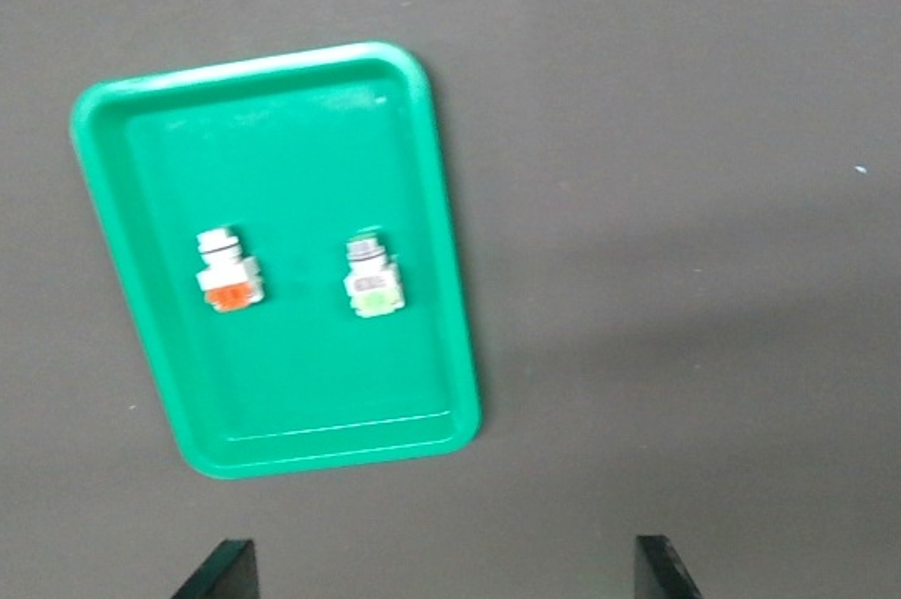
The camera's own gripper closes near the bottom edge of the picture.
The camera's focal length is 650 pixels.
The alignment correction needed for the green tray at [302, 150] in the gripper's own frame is fourteen centimetres to the left and eighteen centimetres up.
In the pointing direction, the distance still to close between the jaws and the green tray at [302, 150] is thirty-five centimetres.
